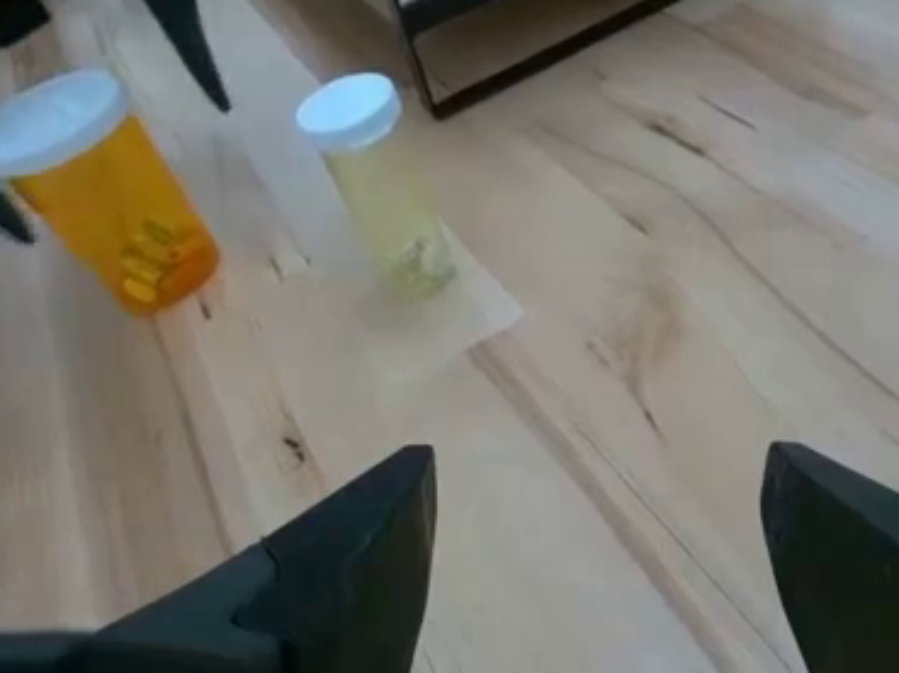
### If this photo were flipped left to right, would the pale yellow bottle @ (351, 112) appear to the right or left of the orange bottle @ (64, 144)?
Left

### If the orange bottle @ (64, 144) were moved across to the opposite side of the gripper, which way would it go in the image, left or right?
Right

